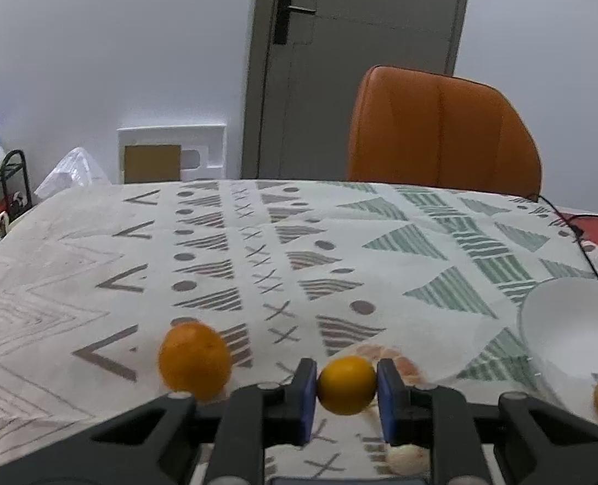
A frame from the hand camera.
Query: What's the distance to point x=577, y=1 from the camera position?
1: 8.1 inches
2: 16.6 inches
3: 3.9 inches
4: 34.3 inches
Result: 4
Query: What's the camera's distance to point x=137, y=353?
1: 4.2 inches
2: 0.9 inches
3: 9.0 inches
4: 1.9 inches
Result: 3
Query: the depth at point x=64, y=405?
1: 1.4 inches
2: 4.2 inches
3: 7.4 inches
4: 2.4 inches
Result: 3
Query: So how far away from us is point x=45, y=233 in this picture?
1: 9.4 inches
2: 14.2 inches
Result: 2
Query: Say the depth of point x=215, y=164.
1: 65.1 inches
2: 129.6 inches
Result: 1
